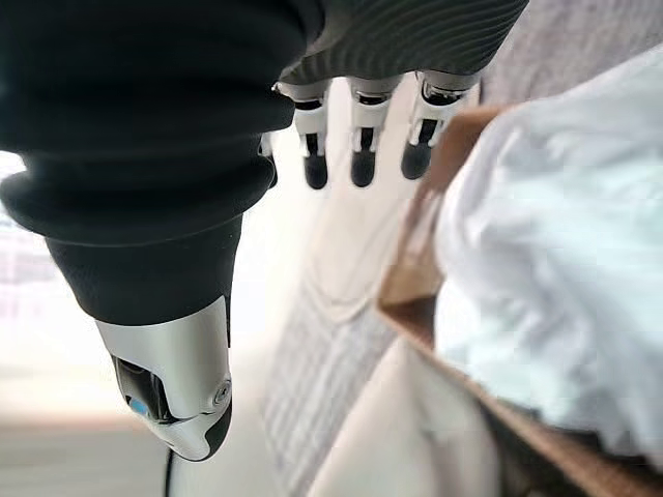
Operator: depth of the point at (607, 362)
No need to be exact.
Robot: 25 cm.
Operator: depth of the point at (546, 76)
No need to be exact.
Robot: 58 cm.
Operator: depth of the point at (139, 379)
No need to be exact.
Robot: 7 cm.
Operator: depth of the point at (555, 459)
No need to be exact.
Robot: 26 cm.
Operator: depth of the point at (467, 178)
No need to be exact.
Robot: 29 cm.
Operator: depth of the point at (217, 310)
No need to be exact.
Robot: 7 cm.
